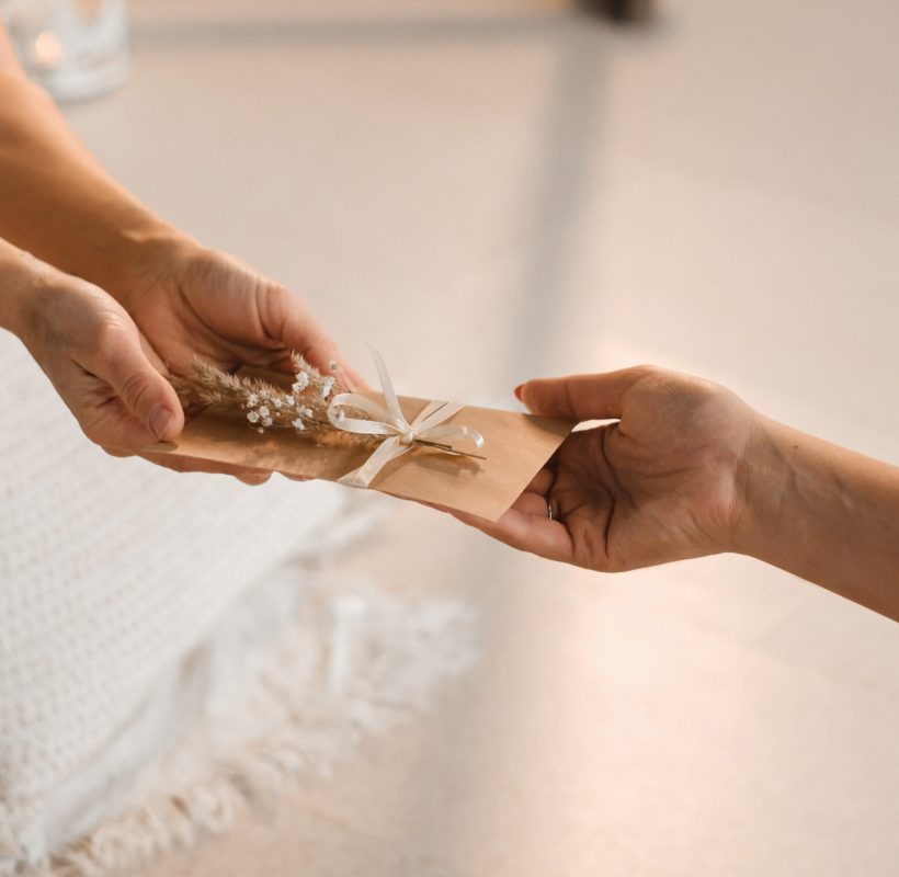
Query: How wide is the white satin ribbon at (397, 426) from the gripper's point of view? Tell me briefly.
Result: Measured across, the white satin ribbon at (397, 426) comes to 2.6 inches.
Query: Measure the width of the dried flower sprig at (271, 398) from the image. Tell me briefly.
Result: The width across the dried flower sprig at (271, 398) works out to 1.4 inches.
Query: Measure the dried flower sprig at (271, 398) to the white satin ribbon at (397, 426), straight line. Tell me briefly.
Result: The dried flower sprig at (271, 398) and the white satin ribbon at (397, 426) are 2.2 inches apart.
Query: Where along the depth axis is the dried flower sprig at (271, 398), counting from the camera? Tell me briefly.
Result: In camera coordinates, the dried flower sprig at (271, 398) has a depth of 31.6 inches.
